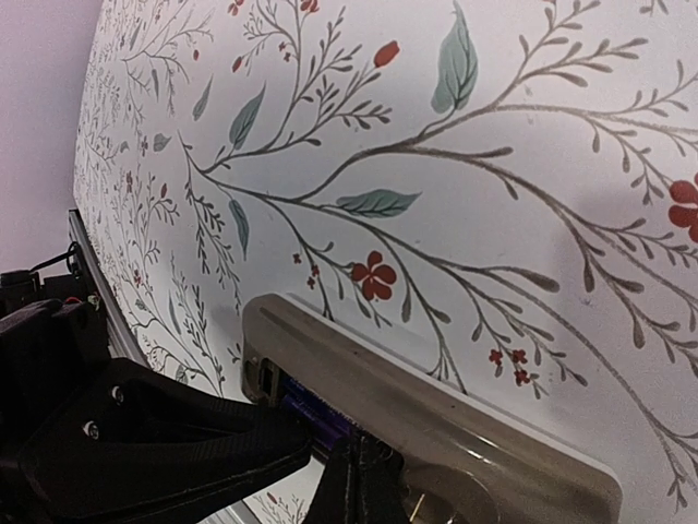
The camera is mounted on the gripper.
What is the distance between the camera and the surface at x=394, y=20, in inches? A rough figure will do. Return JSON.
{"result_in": 4}
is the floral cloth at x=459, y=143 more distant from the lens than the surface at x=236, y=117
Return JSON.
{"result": false}
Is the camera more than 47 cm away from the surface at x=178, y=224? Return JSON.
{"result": false}
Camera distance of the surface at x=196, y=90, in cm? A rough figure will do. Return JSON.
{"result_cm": 17}
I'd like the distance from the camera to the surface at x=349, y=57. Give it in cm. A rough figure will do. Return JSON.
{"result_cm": 11}
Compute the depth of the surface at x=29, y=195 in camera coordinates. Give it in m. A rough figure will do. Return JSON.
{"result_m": 0.47}
